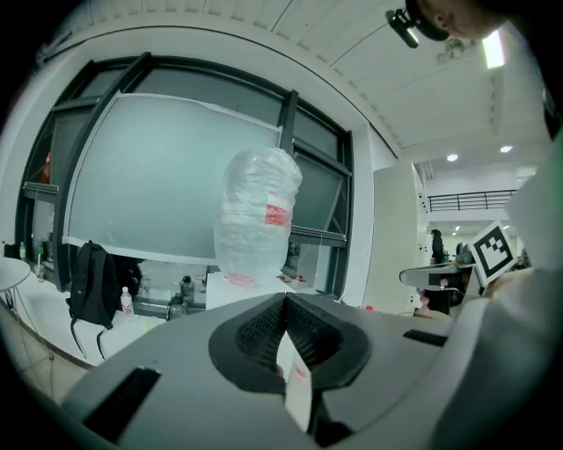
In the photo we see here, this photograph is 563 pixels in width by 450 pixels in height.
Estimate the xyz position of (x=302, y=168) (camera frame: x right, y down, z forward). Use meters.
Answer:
(0.186, -0.577, 1.251)

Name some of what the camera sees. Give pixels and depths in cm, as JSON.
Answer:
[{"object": "bottle", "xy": [256, 215], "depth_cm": 36.7}]

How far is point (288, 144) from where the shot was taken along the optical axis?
1041mm

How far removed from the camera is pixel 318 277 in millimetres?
1647

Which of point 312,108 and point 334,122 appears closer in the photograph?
point 312,108

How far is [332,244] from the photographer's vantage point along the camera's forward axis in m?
1.31

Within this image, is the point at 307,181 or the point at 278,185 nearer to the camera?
the point at 278,185

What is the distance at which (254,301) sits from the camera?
3.53 inches

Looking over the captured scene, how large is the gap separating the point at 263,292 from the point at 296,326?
34.1 centimetres

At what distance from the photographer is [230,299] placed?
1.062ft

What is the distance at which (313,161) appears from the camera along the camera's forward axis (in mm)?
1278

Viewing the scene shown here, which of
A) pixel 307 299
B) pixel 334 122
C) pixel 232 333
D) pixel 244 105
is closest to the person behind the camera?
pixel 232 333

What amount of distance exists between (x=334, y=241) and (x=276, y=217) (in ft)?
3.56

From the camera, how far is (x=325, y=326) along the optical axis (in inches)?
2.43

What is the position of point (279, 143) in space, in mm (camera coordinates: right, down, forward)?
(-35, -725, 1056)

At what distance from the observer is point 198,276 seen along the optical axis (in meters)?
0.92

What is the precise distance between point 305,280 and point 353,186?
1334 millimetres

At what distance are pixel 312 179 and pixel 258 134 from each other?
26.90 inches
